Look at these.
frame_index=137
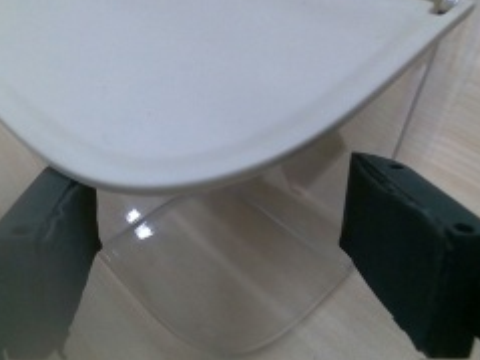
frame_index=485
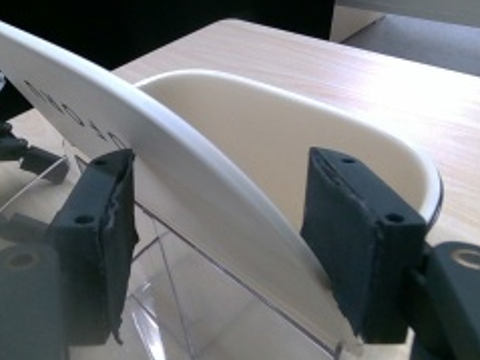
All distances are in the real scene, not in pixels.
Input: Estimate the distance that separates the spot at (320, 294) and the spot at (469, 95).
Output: approximately 42.5 centimeters
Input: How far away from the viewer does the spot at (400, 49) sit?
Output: approximately 165.6 centimeters
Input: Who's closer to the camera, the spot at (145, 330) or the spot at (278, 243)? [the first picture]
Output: the spot at (145, 330)
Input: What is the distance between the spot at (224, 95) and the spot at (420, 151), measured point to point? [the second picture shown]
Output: approximately 10.5 centimeters
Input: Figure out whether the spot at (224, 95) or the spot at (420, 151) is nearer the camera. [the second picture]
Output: the spot at (420, 151)
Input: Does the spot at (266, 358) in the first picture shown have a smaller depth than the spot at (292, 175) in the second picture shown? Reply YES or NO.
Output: YES
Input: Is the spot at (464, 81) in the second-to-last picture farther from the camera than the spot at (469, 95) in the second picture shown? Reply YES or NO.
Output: NO
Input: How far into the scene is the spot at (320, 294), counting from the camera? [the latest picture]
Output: approximately 9.5 centimeters
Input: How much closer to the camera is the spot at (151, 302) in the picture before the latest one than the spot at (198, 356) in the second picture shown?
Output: 6.9 centimeters
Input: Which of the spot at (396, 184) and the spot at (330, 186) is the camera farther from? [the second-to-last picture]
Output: the spot at (330, 186)
